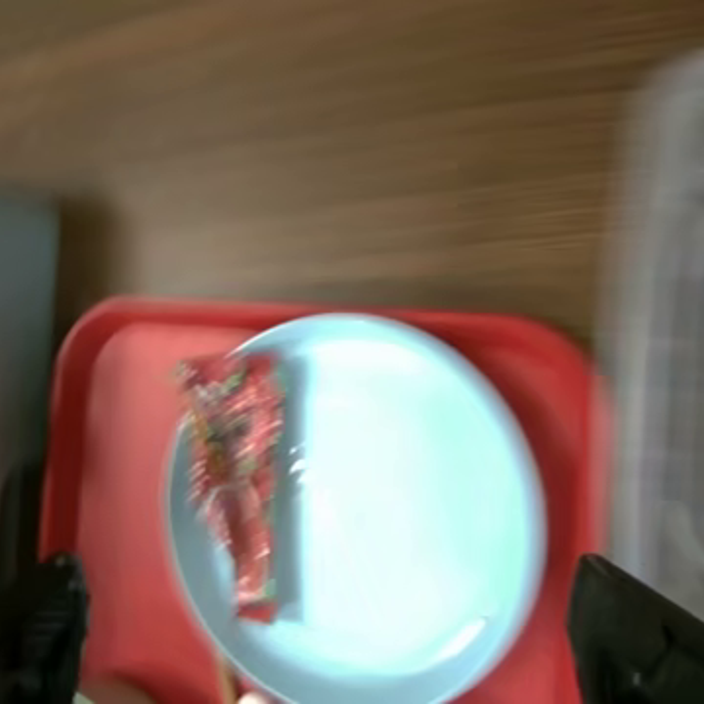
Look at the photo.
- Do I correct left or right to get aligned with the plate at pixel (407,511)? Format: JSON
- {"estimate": "right"}
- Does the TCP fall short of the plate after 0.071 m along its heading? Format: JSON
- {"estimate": true}
